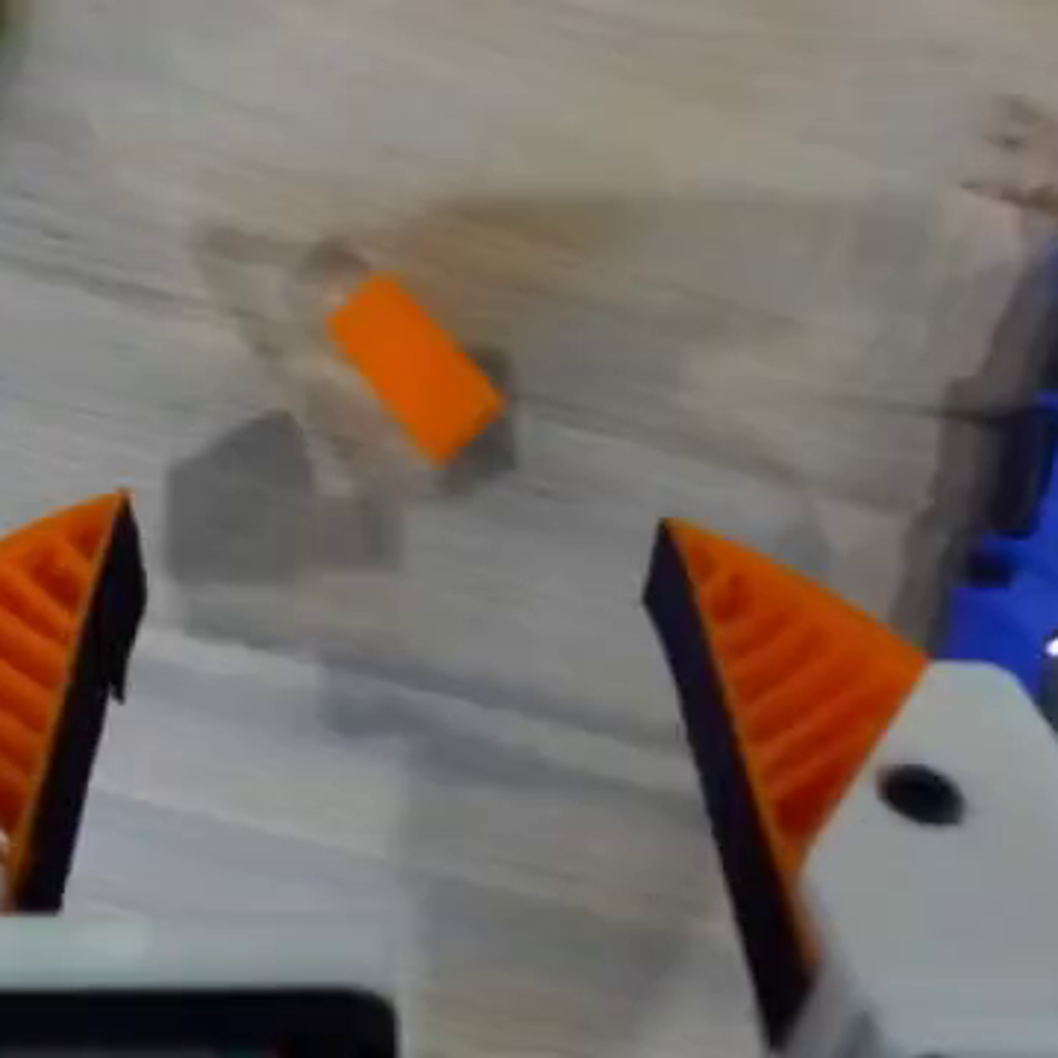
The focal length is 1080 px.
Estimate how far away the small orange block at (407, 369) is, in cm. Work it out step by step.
Physical size ≈ 2.1 cm
Edge pixels: (380, 393), (449, 333)
Size in the image = √((449 − 380)² + (393 − 333)²) = 91 px
Distance = focal length × physical size / size in the image = 1080 × 2.1 / 91 = 24.9 cm
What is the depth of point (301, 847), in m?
0.333
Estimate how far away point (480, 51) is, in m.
0.300
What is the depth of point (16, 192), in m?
0.305
